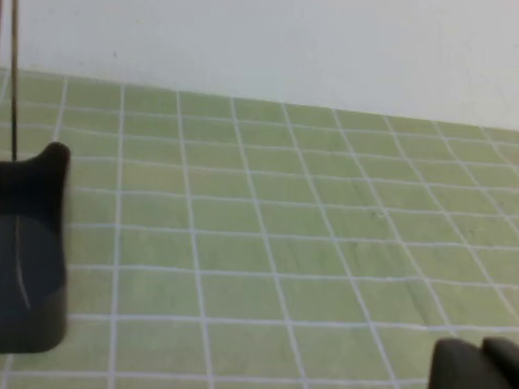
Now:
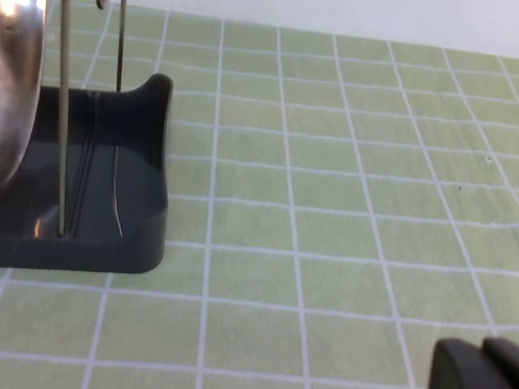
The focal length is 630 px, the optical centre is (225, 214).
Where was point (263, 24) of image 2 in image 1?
[163, 88]
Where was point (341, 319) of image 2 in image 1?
[250, 384]
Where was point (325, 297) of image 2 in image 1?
[234, 363]
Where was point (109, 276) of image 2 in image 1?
[9, 358]
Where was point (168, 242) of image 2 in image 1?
[71, 316]
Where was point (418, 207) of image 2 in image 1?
[318, 264]
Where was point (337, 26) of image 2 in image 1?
[234, 89]
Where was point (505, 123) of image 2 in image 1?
[393, 179]
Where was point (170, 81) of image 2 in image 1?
[67, 149]
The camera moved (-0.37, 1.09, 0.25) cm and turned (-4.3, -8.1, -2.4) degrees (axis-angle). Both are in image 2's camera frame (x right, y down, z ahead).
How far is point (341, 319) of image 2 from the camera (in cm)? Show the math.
Match in image 1: (250, 384)
Lens distortion: small
With the camera's turn undone = (250, 384) rotated by (4.3, 8.1, 2.4) degrees = (333, 339)
Disparity in y = 339 - 319 = 20 px
Pixels from centre = 339 - 214 = 125 px
Depth = (focal length × move down - pixels from centre × move ahead) / disparity = (630 × 1.09 - 125 × 0.25) / 20 = (686.7 - 31.25) / 20 = 655.45 / 20 = 32.8 cm
